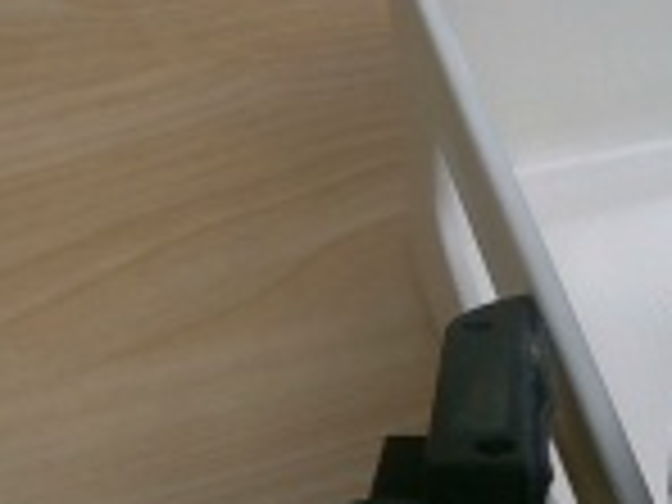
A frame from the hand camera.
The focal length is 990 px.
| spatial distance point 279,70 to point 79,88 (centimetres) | 4.9 |
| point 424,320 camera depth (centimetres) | 21.1 |
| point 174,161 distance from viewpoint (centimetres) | 24.6 |
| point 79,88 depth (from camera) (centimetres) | 26.4 |
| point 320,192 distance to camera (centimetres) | 23.5 |
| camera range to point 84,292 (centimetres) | 22.3 |
